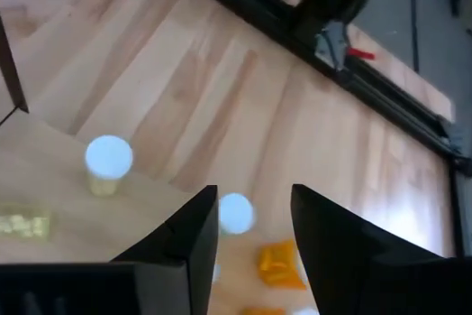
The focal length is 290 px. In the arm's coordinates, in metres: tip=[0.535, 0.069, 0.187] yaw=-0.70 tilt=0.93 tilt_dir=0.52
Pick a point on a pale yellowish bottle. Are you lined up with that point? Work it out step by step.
Pale yellowish bottle: at (4, 226)
Going straight down, the gripper lands at: (156, 261)
Gap right in the image ~ -0.109 m
Gap up in the image ~ 0.009 m
Image right, in the arm's axes = (cos(yaw), sin(yaw)) = (cos(-0.70), sin(-0.70)) = (0.765, -0.644)
Image up, in the arm's axes = (-sin(yaw), cos(yaw)) = (0.644, 0.765)
Move = gap right * image right + gap up * image up = -0.109 * (0.765, -0.644) + 0.009 * (0.644, 0.765) = (-0.078, 0.077) m
Goal = tip + move = (0.535, 0.069) + (-0.078, 0.077) = (0.457, 0.146) m
Distance to move = sqrt((-0.078)**2 + 0.077**2) = 0.110 m
Lined up (within 0.02 m)? 0.110 >= 0.02, so no
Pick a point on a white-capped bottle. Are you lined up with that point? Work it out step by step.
White-capped bottle: at (235, 212)
Going straight down, the gripper lands at: (156, 261)
Gap right in the image ~ 0.028 m
Gap up in the image ~ 0.020 m
Image right, in the arm's axes = (cos(yaw), sin(yaw)) = (cos(-0.70), sin(-0.70)) = (0.765, -0.644)
Image up, in the arm's axes = (-sin(yaw), cos(yaw)) = (0.644, 0.765)
Move = gap right * image right + gap up * image up = 0.028 * (0.765, -0.644) + 0.020 * (0.644, 0.765) = (0.034, -0.003) m
Goal = tip + move = (0.535, 0.069) + (0.034, -0.003) = (0.569, 0.066) m
Distance to move = sqrt(0.034**2 + (-0.003)**2) = 0.034 m
Lined up (within 0.02 m)? 0.034 >= 0.02, so no
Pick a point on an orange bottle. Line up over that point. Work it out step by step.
Orange bottle: at (277, 263)
Going straight down, the gripper lands at: (156, 261)
Gap right in the image ~ 0.086 m
Gap up in the image ~ -0.004 m
Image right, in the arm's axes = (cos(yaw), sin(yaw)) = (cos(-0.70), sin(-0.70)) = (0.765, -0.644)
Image up, in the arm's axes = (-sin(yaw), cos(yaw)) = (0.644, 0.765)
Move = gap right * image right + gap up * image up = 0.086 * (0.765, -0.644) + (-0.004) * (0.644, 0.765) = (0.063, -0.058) m
Goal = tip + move = (0.535, 0.069) + (0.063, -0.058) = (0.598, 0.011) m
Distance to move = sqrt(0.063**2 + (-0.058)**2) = 0.086 m
Lined up to begin with (within 0.02 m)? 0.086 >= 0.02, so no
